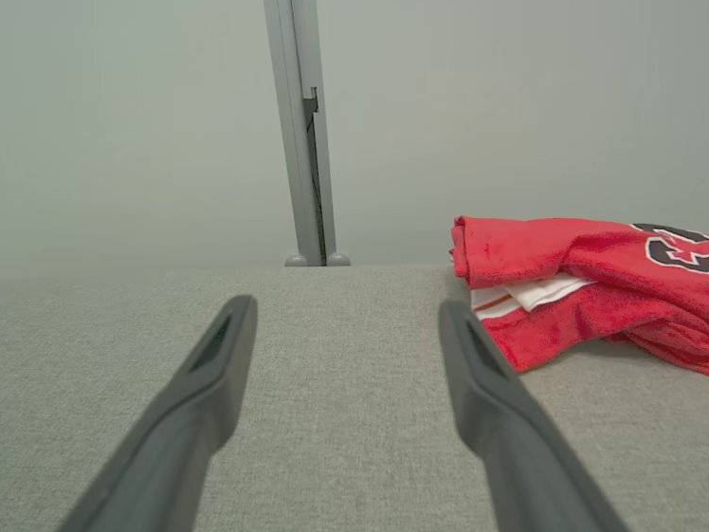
[request] How far off is the shirt at (602, 283) from whoever took this picture (centimeters)? Leave out the unit.
[reply] 30.6
[request] Estimate the distance between the camera and the surface at (136, 467). Give it in centimeters. Leave out the unit.
[reply] 6.4
[request] How much distance separates the camera from the surface at (74, 182) (centimeters)? Leave out the unit.
[reply] 76.8
[request] Need depth of the surface at (421, 91) from the camera. Give it in centimeters. Leave out the unit.
[reply] 66.3
[request] Are the camera and the surface at (324, 167) less than 100 cm apart?
[reply] yes
[request] From where this photo was taken, how far away is the surface at (614, 193) (centimeters)? Leave out the unit.
[reply] 70.1
